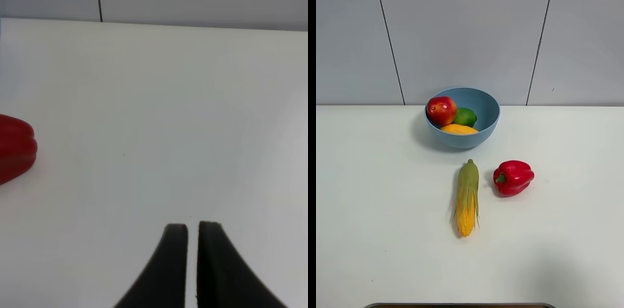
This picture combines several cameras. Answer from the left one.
### The pepper seen at (x=3, y=150): how far in front of the fingers, along the direction the hand points? No need to be exact.
26 centimetres

### how much to nudge the hand left or right for the pepper seen at (x=3, y=150)
No need to be exact.
left 18 centimetres

